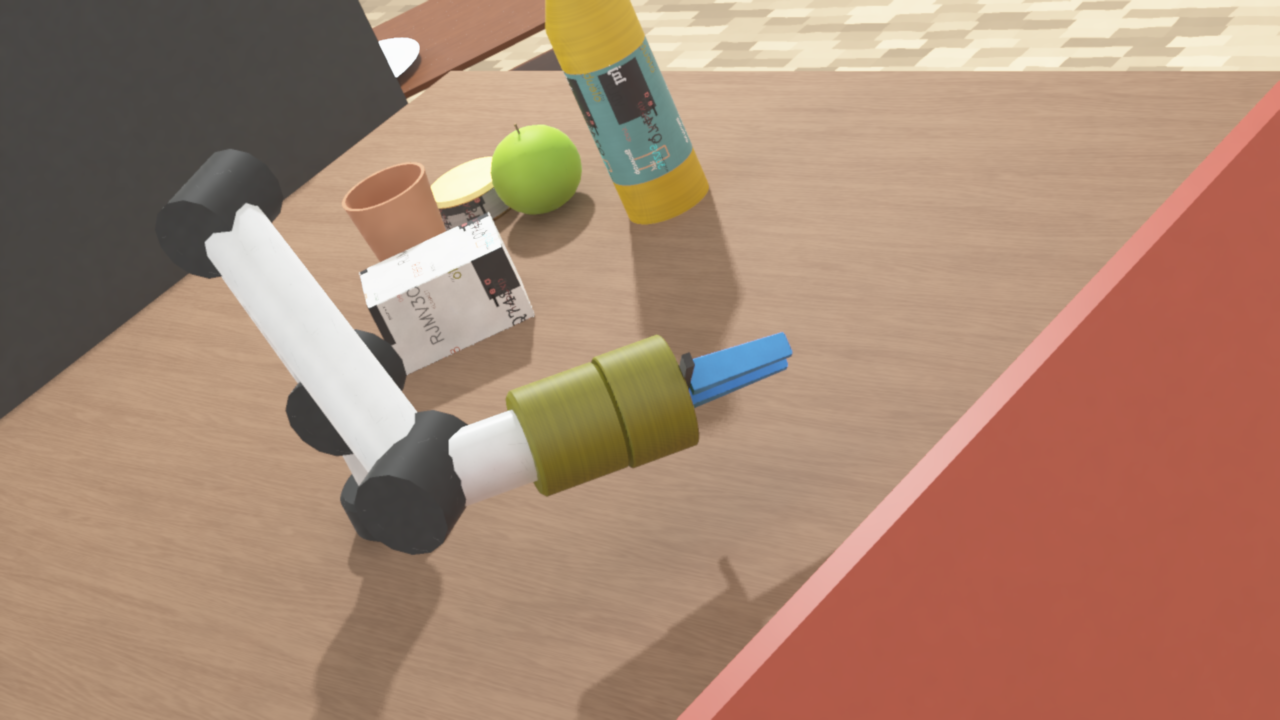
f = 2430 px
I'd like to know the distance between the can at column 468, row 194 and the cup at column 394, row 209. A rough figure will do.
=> 14 cm
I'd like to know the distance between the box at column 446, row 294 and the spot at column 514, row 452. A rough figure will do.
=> 47 cm
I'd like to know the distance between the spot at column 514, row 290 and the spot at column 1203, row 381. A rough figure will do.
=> 68 cm
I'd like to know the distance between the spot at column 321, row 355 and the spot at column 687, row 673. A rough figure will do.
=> 33 cm
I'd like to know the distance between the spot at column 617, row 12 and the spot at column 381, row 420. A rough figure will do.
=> 56 cm
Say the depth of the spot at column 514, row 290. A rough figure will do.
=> 202 cm
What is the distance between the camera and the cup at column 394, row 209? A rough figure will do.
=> 209 cm
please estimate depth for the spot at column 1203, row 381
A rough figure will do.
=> 152 cm
